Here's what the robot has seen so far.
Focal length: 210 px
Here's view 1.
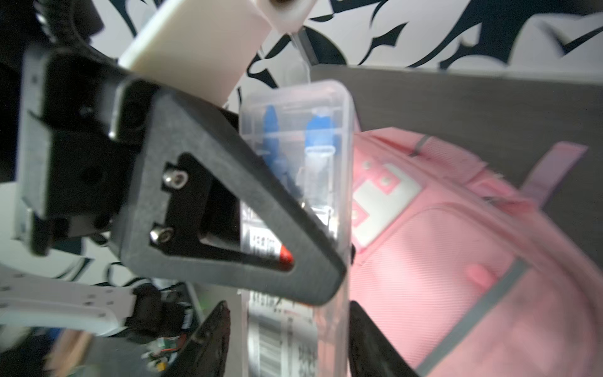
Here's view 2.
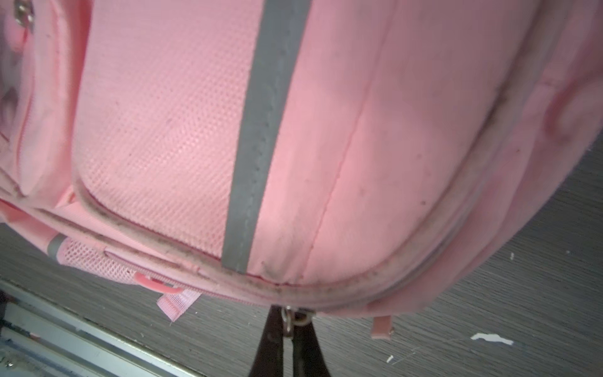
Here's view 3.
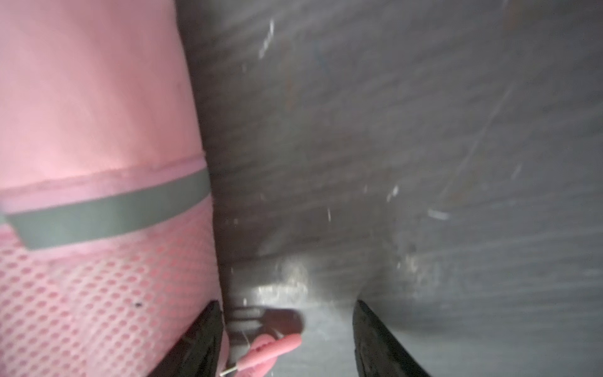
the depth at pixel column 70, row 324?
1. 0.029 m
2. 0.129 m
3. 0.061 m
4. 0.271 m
3
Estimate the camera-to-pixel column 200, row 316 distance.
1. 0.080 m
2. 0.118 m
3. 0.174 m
1
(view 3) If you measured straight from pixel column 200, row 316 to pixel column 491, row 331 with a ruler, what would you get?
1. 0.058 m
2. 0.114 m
2
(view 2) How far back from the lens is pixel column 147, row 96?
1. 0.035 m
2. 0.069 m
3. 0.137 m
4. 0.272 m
2
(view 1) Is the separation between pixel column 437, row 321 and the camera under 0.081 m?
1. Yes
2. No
2
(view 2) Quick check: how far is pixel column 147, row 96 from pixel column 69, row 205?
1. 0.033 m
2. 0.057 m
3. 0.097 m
2
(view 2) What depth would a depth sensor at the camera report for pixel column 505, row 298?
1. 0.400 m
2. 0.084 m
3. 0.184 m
3
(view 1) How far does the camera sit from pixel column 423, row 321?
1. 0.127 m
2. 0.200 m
2
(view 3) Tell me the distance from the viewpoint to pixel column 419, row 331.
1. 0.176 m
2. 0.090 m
2
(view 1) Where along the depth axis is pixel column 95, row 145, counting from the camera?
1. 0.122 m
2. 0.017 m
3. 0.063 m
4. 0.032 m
3
